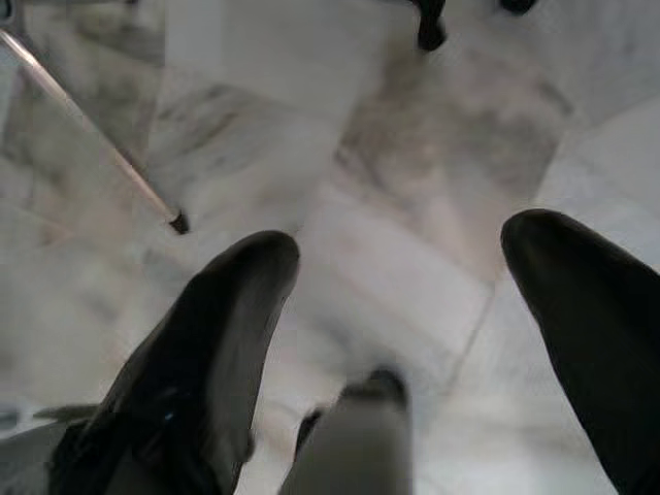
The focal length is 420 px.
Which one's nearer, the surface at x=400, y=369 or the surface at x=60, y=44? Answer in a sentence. For the surface at x=400, y=369 versus the surface at x=60, y=44, closer to the camera is the surface at x=400, y=369.
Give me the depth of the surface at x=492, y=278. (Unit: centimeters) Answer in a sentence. Along the camera's viewing axis, the surface at x=492, y=278 is 61.6 cm out.
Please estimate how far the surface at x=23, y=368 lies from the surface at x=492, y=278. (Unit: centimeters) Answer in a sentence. The direct distance between the surface at x=23, y=368 and the surface at x=492, y=278 works out to 88.5 cm.
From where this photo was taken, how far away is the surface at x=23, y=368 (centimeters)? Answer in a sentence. From the lens, the surface at x=23, y=368 is about 80.9 cm away.
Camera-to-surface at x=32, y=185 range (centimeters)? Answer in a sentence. The camera sees the surface at x=32, y=185 at a depth of 81.8 cm.
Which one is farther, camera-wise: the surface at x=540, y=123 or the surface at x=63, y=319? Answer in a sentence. Comparing the surface at x=540, y=123 with the surface at x=63, y=319, the object at greater depth is the surface at x=63, y=319.
